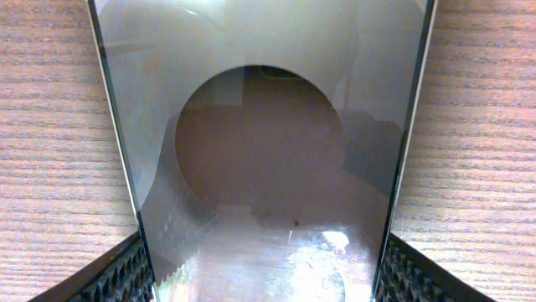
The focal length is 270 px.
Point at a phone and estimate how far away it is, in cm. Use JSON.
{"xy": [263, 88], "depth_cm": 7.1}
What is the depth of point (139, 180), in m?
0.08
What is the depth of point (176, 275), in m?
0.09
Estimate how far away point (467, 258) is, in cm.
9.7
